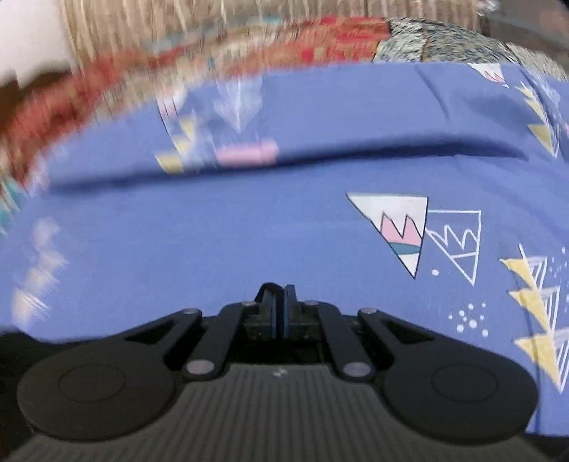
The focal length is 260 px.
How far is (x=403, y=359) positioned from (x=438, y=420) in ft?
0.072

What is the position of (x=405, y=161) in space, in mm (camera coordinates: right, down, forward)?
(143, -88, 279)

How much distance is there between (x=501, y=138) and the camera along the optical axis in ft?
0.790

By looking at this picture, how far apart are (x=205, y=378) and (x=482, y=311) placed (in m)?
0.213

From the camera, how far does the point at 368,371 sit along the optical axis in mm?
57

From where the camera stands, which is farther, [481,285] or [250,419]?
[481,285]

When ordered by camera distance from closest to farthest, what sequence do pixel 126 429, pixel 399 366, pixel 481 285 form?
pixel 126 429
pixel 399 366
pixel 481 285

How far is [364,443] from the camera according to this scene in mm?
37

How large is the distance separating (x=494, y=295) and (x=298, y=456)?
0.731 feet

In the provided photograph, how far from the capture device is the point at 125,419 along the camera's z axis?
0.122 feet

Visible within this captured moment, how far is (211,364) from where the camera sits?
0.197 feet

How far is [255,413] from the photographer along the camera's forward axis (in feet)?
0.149

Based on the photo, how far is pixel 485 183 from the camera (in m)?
0.244

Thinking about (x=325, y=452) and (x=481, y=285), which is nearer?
(x=325, y=452)

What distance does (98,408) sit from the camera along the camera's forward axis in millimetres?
37

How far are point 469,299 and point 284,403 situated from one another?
201 mm

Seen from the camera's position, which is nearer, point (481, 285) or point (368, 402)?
point (368, 402)

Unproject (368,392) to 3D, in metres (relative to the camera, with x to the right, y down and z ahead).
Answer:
(0.019, 0.036, 0.051)

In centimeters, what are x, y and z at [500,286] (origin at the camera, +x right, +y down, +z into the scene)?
(19.0, 4.5, 17.2)

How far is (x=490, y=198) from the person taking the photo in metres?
0.238

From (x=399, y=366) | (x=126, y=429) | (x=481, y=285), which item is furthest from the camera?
(x=481, y=285)

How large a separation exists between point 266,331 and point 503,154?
1.178ft
